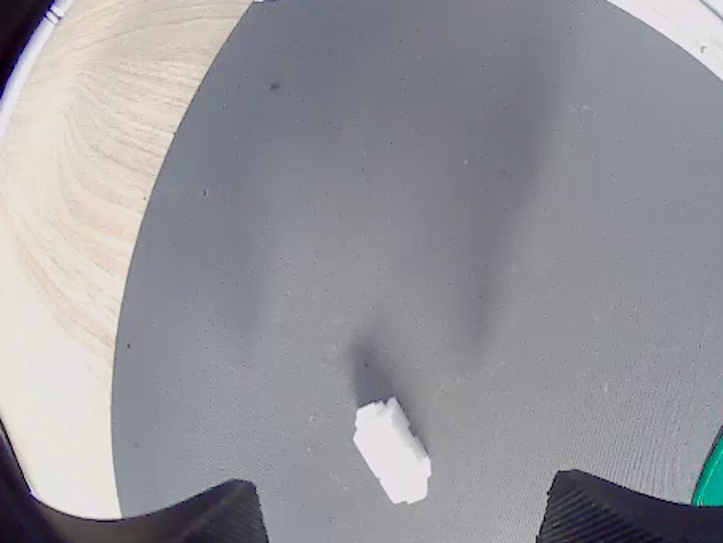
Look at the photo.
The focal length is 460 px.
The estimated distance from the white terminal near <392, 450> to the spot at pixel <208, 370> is 6.5 cm.
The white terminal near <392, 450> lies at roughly 10.6 cm from the camera.
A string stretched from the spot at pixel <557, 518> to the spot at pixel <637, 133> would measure 12.1 cm.
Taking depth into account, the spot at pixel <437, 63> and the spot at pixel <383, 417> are 10.6 cm apart.
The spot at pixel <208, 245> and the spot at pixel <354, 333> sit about 5.4 cm from each other.
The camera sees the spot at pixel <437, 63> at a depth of 12.8 cm.
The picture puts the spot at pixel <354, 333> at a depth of 12.8 cm.
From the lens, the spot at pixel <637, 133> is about 11.9 cm away.
